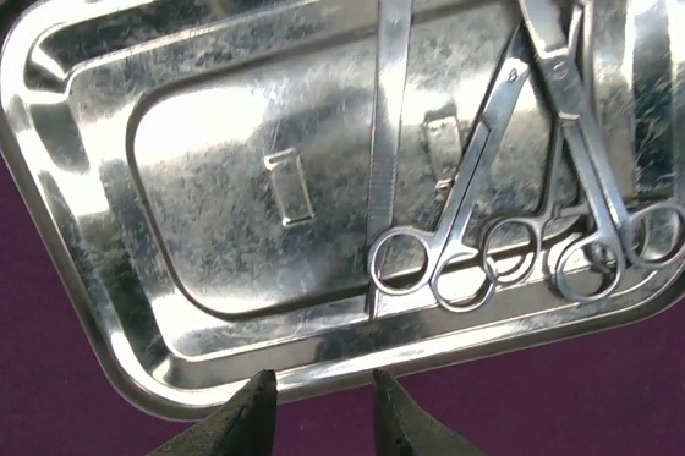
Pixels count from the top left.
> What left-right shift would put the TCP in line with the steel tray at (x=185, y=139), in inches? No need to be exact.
2 left
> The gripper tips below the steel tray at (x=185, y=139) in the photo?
yes
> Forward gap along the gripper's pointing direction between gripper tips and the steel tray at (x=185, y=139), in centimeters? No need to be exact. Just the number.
8
